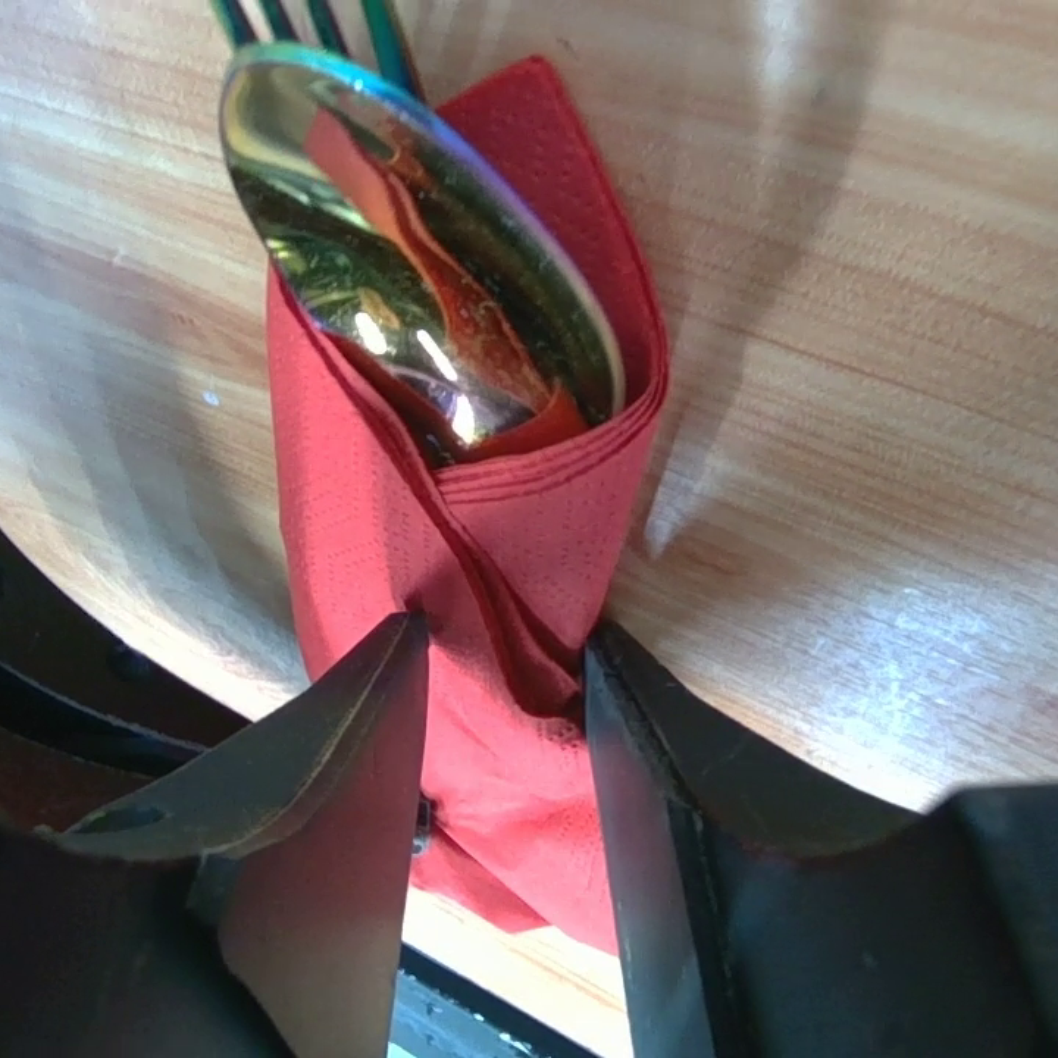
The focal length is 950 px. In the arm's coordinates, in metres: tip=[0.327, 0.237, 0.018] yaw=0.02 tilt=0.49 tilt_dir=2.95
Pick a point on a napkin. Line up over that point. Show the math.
Napkin: at (479, 541)
Going straight down, the gripper lands at: (512, 634)
Gap right in the picture: about -0.001 m
Gap up in the picture: about 0.027 m
Picture right, in the arm's axes = (cos(yaw), sin(yaw)) = (cos(0.02), sin(0.02)) = (1.000, 0.020)
Picture up, in the arm's axes = (-sin(yaw), cos(yaw)) = (-0.020, 1.000)
Move = gap right * picture right + gap up * picture up = -0.001 * (1.000, 0.020) + 0.027 * (-0.020, 1.000) = (-0.002, 0.027) m
New position = tip + move = (0.327, 0.237) + (-0.002, 0.027) = (0.325, 0.264) m
Distance to move = sqrt((-0.002)^2 + 0.027^2) = 0.027 m
Already lined up (within 0.02 m)? 0.027 >= 0.02, so no
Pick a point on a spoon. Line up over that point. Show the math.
Spoon: at (420, 262)
Going straight down, the gripper lands at: (512, 634)
Gap right in the picture: about -0.007 m
Gap up in the picture: about 0.066 m
Picture right, in the arm's axes = (cos(yaw), sin(yaw)) = (cos(0.02), sin(0.02)) = (1.000, 0.020)
Picture up, in the arm's axes = (-sin(yaw), cos(yaw)) = (-0.020, 1.000)
Move = gap right * picture right + gap up * picture up = -0.007 * (1.000, 0.020) + 0.066 * (-0.020, 1.000) = (-0.008, 0.066) m
New position = tip + move = (0.327, 0.237) + (-0.008, 0.066) = (0.319, 0.303) m
Distance to move = sqrt((-0.008)^2 + 0.066^2) = 0.066 m
Already lined up (within 0.02 m)? 0.066 >= 0.02, so no
